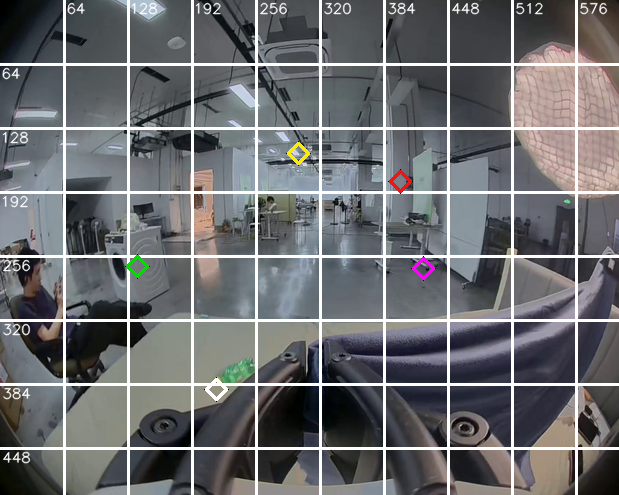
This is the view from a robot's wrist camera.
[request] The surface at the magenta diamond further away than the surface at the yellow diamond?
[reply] No
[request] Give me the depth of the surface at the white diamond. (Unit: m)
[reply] 0.55 m
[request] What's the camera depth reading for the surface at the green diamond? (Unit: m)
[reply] 1.77 m
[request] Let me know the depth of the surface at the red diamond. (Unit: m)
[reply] 5.19 m
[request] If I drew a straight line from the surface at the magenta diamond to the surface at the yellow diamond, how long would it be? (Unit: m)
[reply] 6.00 m
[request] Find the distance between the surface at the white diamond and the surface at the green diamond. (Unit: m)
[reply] 2.03 m
